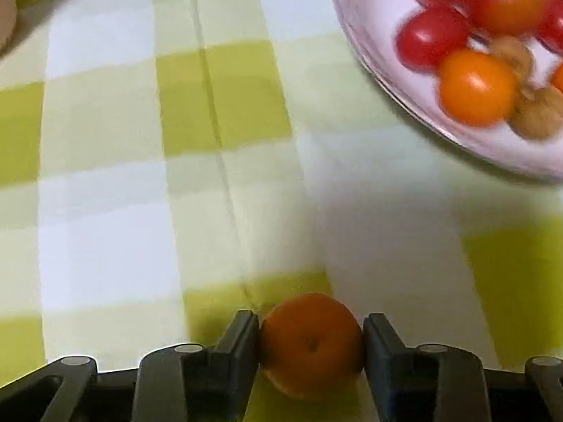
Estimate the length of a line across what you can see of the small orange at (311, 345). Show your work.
Actual span ≈ 3.1 cm
Edge pixels: (310, 293), (314, 399)
Span in the image = √((314 - 310)² + (399 - 293)²) = 106 px
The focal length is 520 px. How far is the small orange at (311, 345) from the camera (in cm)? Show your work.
Depth = focal length · actual span / span in the image = 520 · 3.1 / 106 = 15.2 cm
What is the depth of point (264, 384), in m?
0.175
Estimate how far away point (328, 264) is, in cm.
19.7
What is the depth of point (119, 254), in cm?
19.0
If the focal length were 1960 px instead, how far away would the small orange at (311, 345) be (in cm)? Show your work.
Depth = focal length · actual span / span in the image = 1960 · 3.1 / 106 = 57.3 cm
